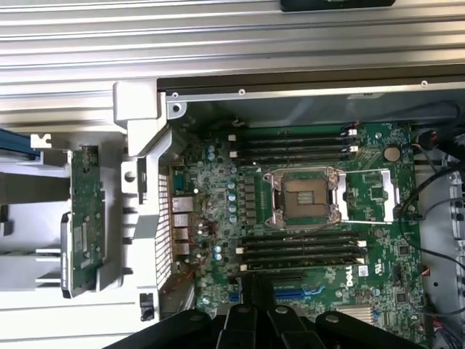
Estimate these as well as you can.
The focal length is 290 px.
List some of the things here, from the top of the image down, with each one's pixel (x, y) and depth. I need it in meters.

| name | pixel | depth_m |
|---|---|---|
| black plastic part | [426, 140] | 0.334 |
| blue plastic part | [9, 141] | 0.296 |
| blue plastic part | [178, 179] | 0.354 |
| green computer motherboard | [308, 210] | 0.356 |
| green circuit board card | [83, 227] | 0.312 |
| black plastic part | [338, 234] | 0.355 |
| black plastic part | [397, 271] | 0.353 |
| blue plastic part | [293, 294] | 0.349 |
| black plastic part | [147, 307] | 0.207 |

